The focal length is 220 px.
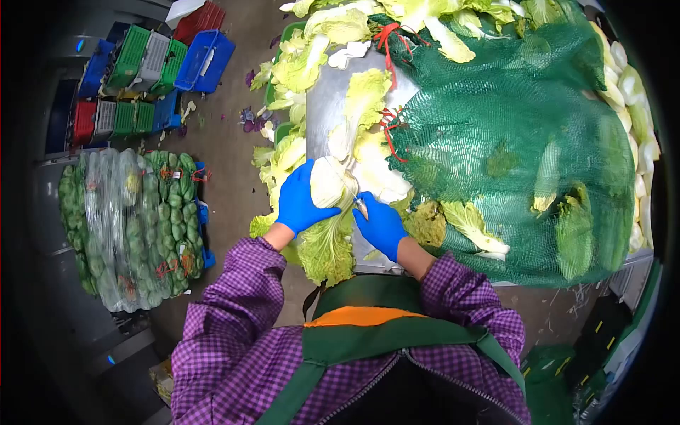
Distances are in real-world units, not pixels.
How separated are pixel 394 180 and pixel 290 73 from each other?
39.2 centimetres

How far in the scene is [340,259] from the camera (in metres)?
0.521

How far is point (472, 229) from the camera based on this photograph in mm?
411

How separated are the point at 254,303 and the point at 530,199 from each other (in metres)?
0.640

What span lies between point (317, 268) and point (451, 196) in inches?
13.45

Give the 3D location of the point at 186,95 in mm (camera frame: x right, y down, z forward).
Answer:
(-1574, -1191, 1624)

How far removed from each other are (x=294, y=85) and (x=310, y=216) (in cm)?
35.4

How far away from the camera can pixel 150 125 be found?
1.638m

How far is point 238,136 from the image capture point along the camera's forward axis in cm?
148.7

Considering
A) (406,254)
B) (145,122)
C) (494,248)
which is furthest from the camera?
(145,122)

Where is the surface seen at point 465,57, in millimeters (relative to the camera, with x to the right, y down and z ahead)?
(291, -346, 337)

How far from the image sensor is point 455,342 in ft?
0.563

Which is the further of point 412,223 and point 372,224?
point 412,223

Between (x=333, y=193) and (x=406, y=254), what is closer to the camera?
(x=406, y=254)

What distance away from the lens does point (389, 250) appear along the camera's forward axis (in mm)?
368

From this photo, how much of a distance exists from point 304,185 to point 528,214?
0.524 metres

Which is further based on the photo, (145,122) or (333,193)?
(145,122)

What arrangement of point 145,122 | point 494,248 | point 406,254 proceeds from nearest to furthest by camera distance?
1. point 406,254
2. point 494,248
3. point 145,122

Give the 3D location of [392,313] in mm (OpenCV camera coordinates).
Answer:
(68, 126, 236)

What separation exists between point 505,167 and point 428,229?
0.752ft

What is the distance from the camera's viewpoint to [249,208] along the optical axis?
61.61 inches

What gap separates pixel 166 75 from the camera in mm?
1234

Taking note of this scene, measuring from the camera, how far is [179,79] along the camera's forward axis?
1.266 metres
